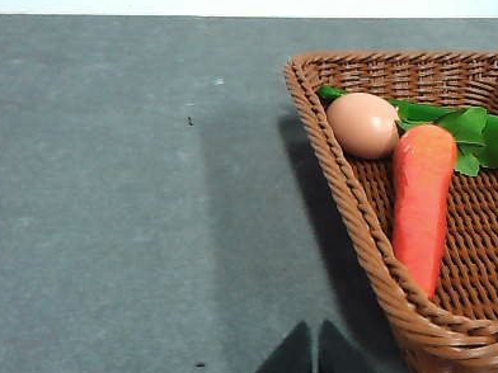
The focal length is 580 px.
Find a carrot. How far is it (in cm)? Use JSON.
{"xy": [426, 152], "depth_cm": 34.0}
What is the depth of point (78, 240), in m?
0.33
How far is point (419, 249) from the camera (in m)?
0.29
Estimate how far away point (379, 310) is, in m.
0.30
